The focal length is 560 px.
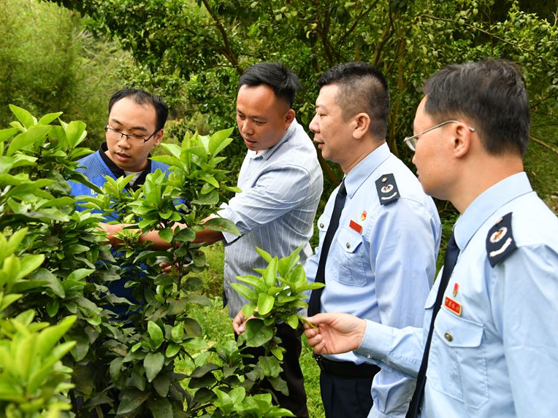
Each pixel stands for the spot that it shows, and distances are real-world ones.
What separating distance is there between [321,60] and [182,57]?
4.89 ft

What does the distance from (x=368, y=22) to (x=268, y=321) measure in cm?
461

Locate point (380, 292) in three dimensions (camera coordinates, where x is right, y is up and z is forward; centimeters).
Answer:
(38, -31, 211)

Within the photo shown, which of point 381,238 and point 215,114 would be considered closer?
point 381,238

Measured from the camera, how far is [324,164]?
641 cm

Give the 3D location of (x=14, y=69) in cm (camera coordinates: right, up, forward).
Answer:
(-586, 310, 1250)

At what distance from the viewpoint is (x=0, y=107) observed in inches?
499

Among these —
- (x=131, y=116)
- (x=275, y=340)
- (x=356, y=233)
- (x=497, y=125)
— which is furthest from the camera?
(x=131, y=116)

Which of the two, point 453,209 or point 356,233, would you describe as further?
point 453,209

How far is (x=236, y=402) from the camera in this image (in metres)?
1.67

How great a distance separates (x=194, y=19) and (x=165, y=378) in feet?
14.9

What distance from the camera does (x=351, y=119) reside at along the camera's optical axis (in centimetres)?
235

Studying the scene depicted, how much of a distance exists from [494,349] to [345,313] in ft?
2.57

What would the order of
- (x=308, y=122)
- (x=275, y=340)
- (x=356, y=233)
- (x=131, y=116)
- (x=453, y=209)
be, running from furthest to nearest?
(x=453, y=209) → (x=308, y=122) → (x=131, y=116) → (x=356, y=233) → (x=275, y=340)

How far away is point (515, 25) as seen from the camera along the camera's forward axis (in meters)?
5.42

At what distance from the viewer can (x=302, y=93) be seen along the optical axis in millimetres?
5845

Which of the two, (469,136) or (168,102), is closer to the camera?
(469,136)

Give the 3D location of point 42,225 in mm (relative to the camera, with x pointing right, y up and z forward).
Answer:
(-680, -46, 1620)

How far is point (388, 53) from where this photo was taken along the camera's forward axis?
5861mm

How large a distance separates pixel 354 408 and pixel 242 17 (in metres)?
3.64

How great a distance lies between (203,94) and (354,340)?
4589mm

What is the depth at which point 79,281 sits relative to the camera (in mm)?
1525

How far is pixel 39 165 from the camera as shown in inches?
64.3
